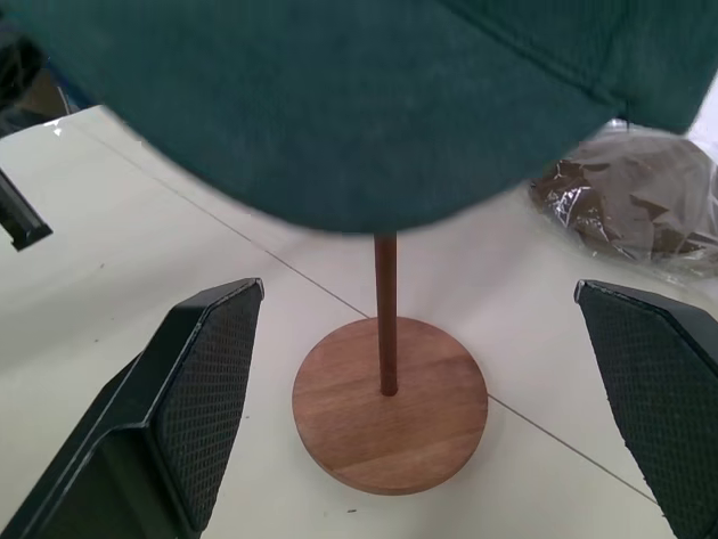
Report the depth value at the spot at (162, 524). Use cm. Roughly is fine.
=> Approximately 6 cm.
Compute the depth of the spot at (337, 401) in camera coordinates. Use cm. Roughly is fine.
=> That's 33 cm.
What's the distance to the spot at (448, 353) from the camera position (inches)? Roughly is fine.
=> Approximately 14 in.
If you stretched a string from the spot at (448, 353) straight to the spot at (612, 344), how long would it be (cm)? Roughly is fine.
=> Roughly 28 cm.
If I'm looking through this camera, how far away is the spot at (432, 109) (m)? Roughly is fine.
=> Roughly 0.09 m.
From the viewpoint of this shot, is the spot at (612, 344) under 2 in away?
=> no
